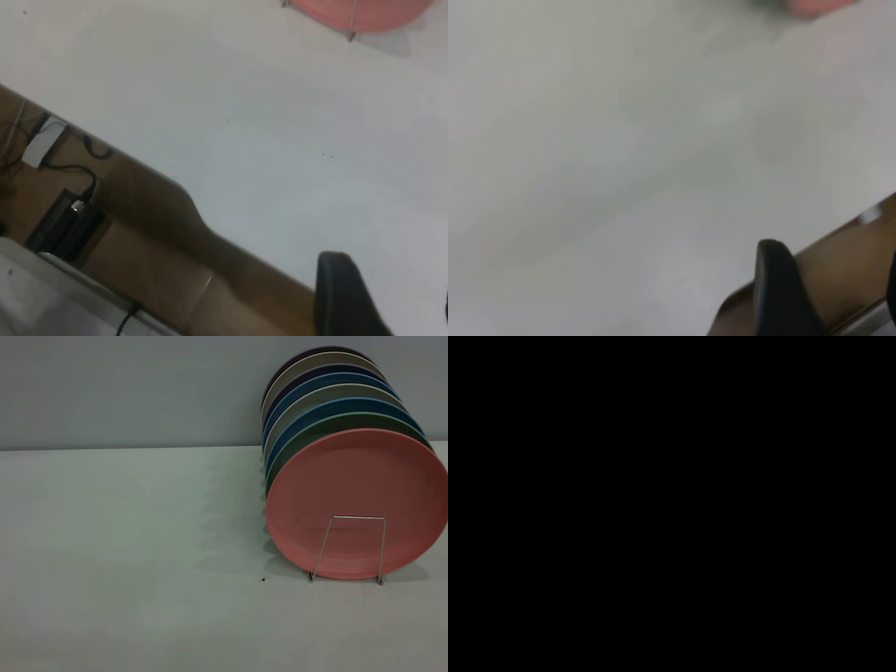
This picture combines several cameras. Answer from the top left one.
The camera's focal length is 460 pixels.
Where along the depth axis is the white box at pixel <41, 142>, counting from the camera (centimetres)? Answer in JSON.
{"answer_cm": 137.8}

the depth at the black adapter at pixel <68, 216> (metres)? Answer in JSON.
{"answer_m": 1.269}

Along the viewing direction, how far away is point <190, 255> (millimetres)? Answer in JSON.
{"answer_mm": 1271}

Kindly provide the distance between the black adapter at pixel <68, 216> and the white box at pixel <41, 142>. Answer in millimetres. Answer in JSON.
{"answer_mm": 265}

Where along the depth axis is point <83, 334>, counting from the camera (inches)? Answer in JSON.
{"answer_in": 27.7}

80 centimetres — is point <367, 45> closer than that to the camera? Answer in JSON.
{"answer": true}

